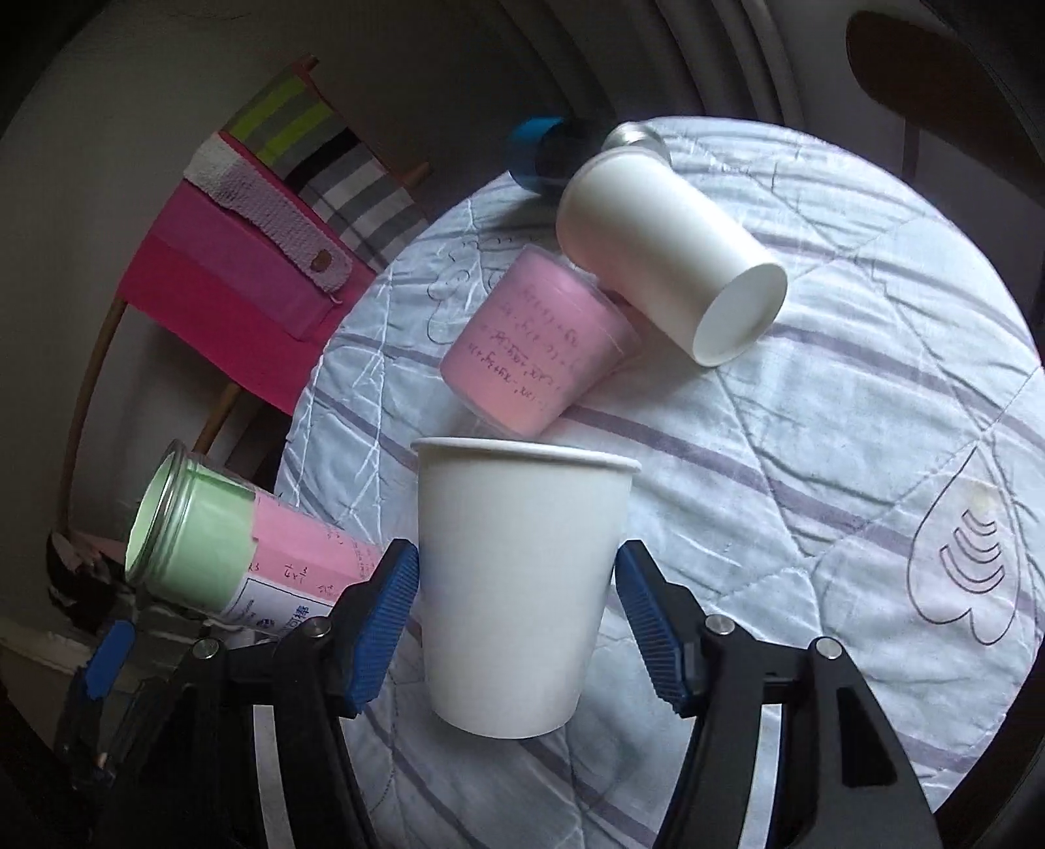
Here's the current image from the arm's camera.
- need width of the pink cup at <546, 334>
In cm, please. Return JSON.
- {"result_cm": 5.3}
- Which is nearer in depth, the white paper cup at <520, 526> or the pink cup at <546, 334>? Return JSON.
- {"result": "white paper cup"}
